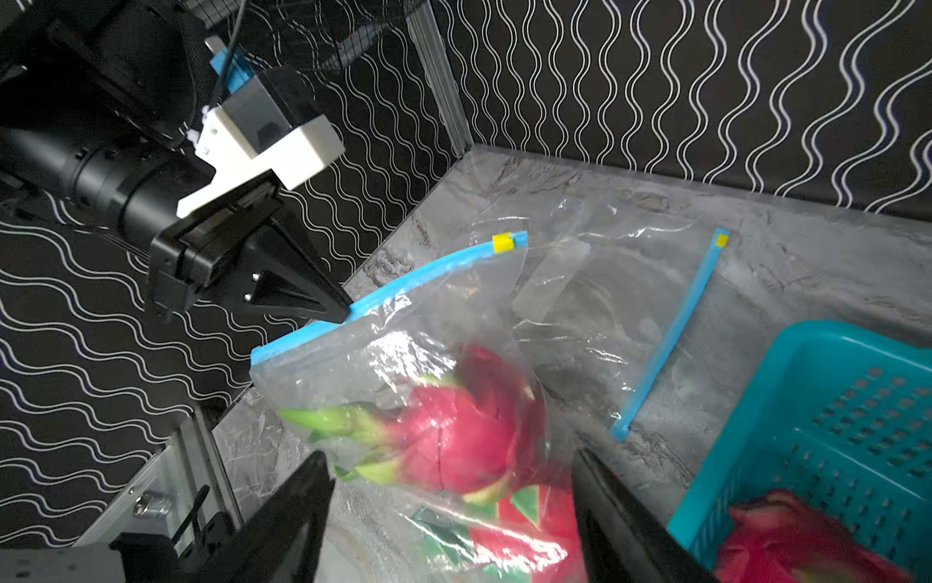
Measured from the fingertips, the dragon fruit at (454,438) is one hundred thirty-nine millimetres away.
